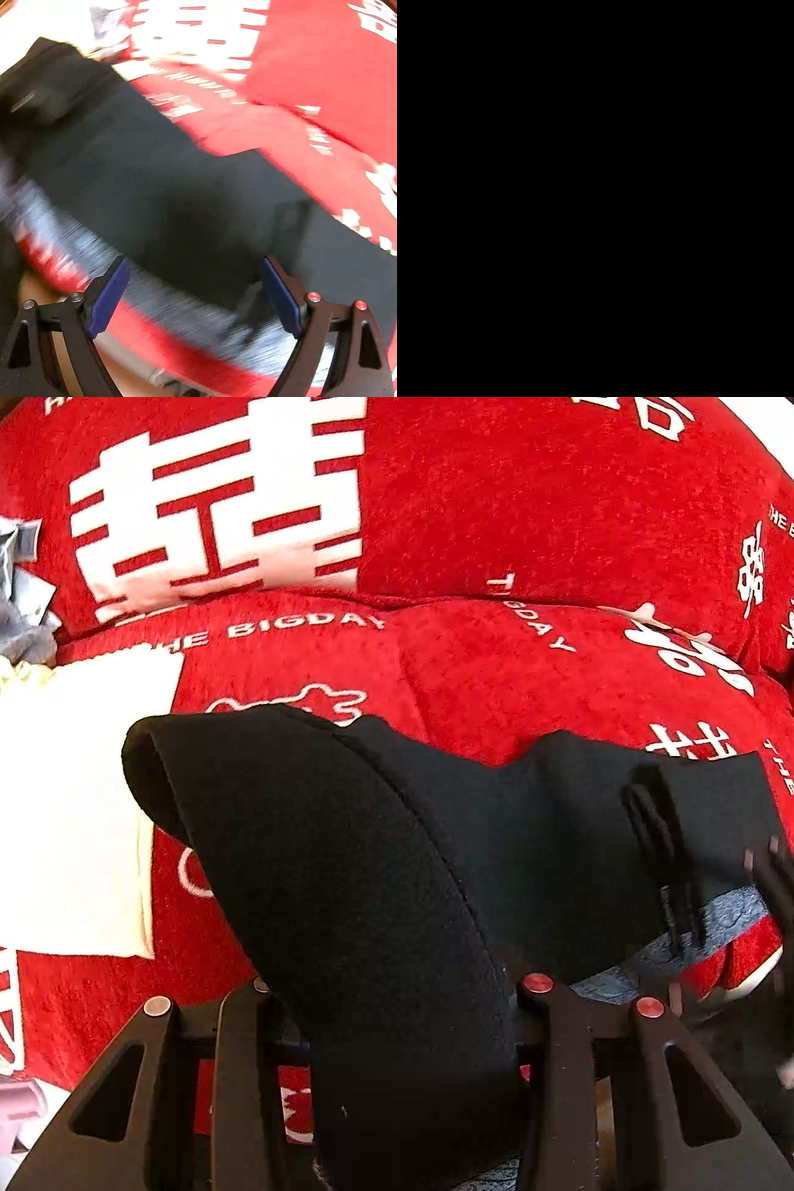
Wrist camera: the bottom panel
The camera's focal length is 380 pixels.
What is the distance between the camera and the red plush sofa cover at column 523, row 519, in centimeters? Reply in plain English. From where the picture was taken, the red plush sofa cover at column 523, row 519 is about 34.5cm away.
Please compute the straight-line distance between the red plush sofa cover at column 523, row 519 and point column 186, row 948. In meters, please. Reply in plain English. Point column 186, row 948 lies at a distance from the red plush sofa cover at column 523, row 519 of about 0.530m.
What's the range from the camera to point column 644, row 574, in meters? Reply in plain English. Point column 644, row 574 sits 0.392m from the camera.
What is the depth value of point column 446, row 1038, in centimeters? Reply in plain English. Point column 446, row 1038 sits 6.3cm from the camera.
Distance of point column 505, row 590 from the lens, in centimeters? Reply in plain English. Point column 505, row 590 sits 43.6cm from the camera.
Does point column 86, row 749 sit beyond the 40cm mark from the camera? no
